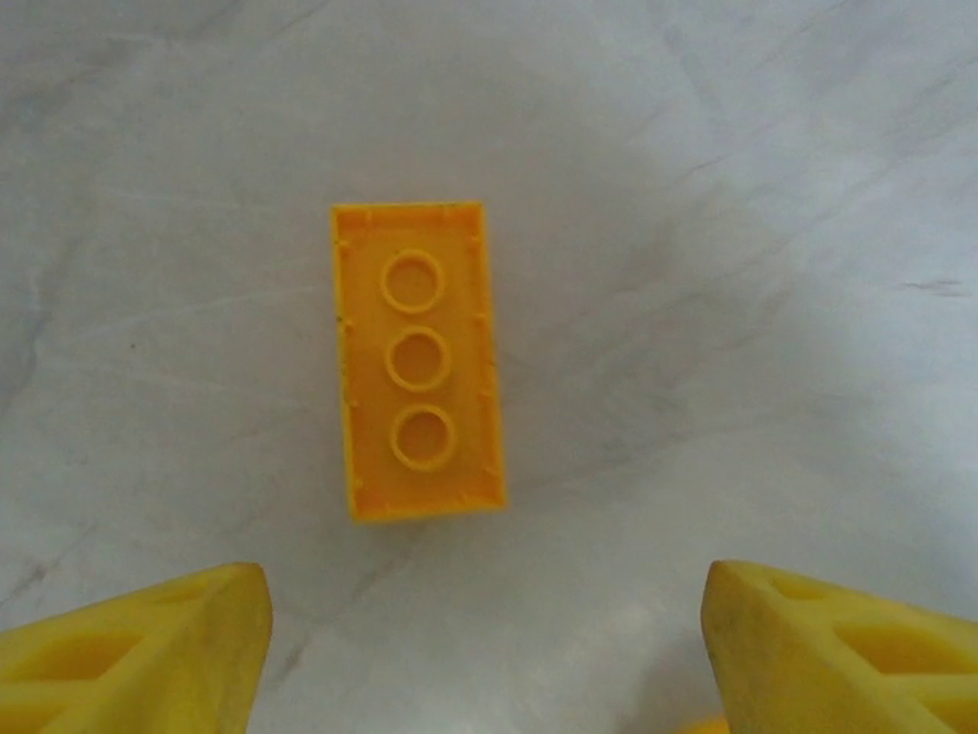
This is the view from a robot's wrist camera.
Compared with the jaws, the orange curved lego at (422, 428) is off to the left.
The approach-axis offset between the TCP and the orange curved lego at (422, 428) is 4 centimetres.
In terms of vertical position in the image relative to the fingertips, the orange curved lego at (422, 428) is further up.
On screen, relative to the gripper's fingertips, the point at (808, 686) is lower.
